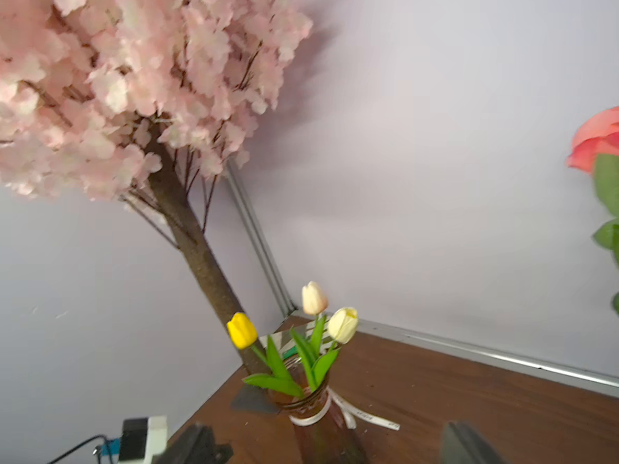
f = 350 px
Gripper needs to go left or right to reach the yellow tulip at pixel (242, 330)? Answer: Left
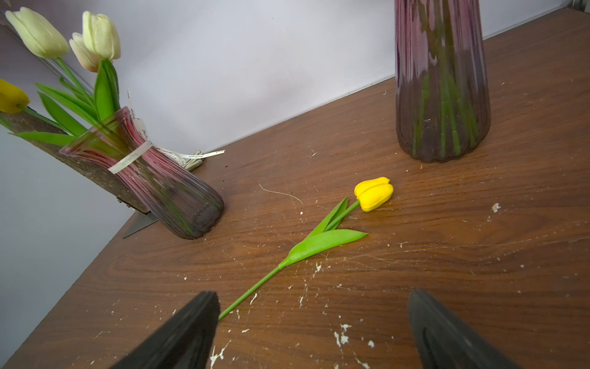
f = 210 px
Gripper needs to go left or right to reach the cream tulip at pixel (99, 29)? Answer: Left
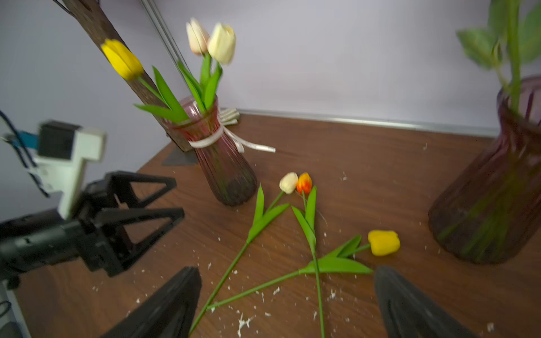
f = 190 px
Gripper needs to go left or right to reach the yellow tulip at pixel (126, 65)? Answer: Left
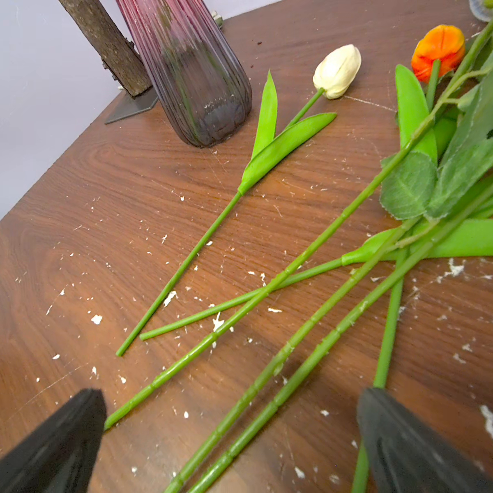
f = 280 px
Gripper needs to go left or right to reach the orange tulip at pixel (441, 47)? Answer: Right
